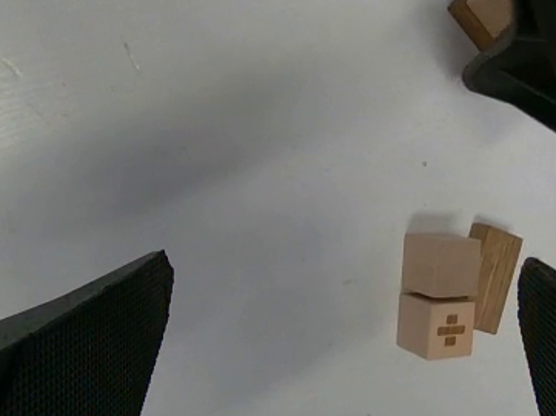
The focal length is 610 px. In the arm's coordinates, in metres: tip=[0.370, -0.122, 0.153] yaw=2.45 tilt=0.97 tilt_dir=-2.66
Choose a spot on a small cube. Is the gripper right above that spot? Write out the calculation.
Small cube: pixel (433, 325)
Going straight down, the gripper lands at: (195, 227)
Offset right in the picture ≈ 0.117 m
Offset up in the picture ≈ -0.052 m
Picture right, in the arm's axes = (cos(yaw), sin(yaw)) = (cos(2.45), sin(2.45)) = (-0.770, 0.638)
Picture up, in the arm's axes = (-sin(yaw), cos(yaw)) = (-0.638, -0.770)
Move = offset right · picture right + offset up · picture up = 0.117 · (-0.770, 0.638) + (-0.052) · (-0.638, -0.770) = (-0.057, 0.115) m
Goal = tip + move = (0.370, -0.122) + (-0.057, 0.115) = (0.313, -0.007) m
Length of the move = √((-0.057)² + 0.115²) = 0.128 m
Lined up (within 0.02 m)? 0.128 ≥ 0.02, so no
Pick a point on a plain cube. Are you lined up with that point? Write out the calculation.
Plain cube: pixel (439, 261)
Going straight down, the gripper lands at: (195, 227)
Offset right in the picture ≈ 0.120 m
Offset up in the picture ≈ -0.018 m
Picture right, in the arm's axes = (cos(yaw), sin(yaw)) = (cos(2.45), sin(2.45)) = (-0.770, 0.638)
Picture up, in the arm's axes = (-sin(yaw), cos(yaw)) = (-0.638, -0.770)
Move = offset right · picture right + offset up · picture up = 0.120 · (-0.770, 0.638) + (-0.018) · (-0.638, -0.770) = (-0.081, 0.090) m
Goal = tip + move = (0.370, -0.122) + (-0.081, 0.090) = (0.289, -0.032) m
Length of the move = √((-0.081)² + 0.090²) = 0.121 m
Lined up (within 0.02 m)? 0.121 ≥ 0.02, so no
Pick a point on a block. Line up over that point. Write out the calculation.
Block: pixel (501, 245)
Going straight down, the gripper lands at: (195, 227)
Offset right in the picture ≈ 0.175 m
Offset up in the picture ≈ -0.014 m
Picture right, in the arm's axes = (cos(yaw), sin(yaw)) = (cos(2.45), sin(2.45)) = (-0.770, 0.638)
Picture up, in the arm's axes = (-sin(yaw), cos(yaw)) = (-0.638, -0.770)
Move = offset right · picture right + offset up · picture up = 0.175 · (-0.770, 0.638) + (-0.014) · (-0.638, -0.770) = (-0.126, 0.122) m
Goal = tip + move = (0.370, -0.122) + (-0.126, 0.122) = (0.244, 0.000) m
Length of the move = √((-0.126)² + 0.122²) = 0.175 m
Already lined up (within 0.02 m)? 0.175 ≥ 0.02, so no
